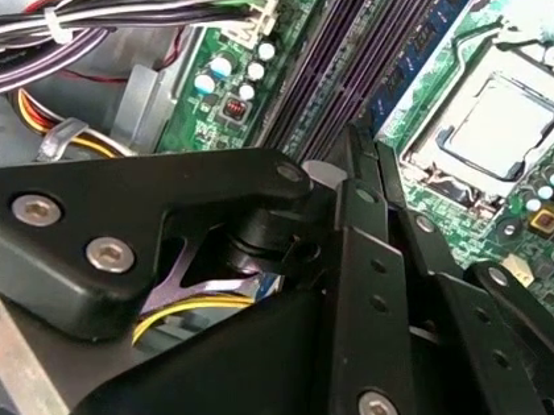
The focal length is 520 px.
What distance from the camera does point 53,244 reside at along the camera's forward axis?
7.4 cm

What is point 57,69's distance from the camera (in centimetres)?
16.2

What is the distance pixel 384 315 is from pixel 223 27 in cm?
11.6

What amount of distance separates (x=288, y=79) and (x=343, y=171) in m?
0.06

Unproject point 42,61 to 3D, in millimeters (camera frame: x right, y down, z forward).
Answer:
(-68, -43, 156)

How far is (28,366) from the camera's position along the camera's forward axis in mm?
72

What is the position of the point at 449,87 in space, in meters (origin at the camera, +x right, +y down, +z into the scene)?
(0.066, -0.046, 0.195)

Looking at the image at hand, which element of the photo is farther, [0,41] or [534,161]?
[534,161]

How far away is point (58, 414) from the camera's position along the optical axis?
6.8 centimetres

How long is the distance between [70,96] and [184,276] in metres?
0.16

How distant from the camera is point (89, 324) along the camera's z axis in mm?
74

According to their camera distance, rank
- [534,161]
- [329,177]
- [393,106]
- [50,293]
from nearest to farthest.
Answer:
[50,293] → [329,177] → [393,106] → [534,161]

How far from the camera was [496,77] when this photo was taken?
190 mm

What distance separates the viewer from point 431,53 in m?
0.17

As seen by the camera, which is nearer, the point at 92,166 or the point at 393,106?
the point at 92,166

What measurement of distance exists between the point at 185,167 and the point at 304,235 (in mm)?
30

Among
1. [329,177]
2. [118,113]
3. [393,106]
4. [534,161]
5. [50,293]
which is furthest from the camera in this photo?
[118,113]

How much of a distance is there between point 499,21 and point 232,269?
14.0cm

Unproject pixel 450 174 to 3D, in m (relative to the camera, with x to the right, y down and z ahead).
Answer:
(0.073, -0.014, 0.215)

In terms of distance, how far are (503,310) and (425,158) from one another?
0.359 feet

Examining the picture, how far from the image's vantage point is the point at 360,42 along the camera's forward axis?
0.19 metres

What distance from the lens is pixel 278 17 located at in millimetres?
191

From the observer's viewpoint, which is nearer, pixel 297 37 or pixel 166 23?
pixel 166 23
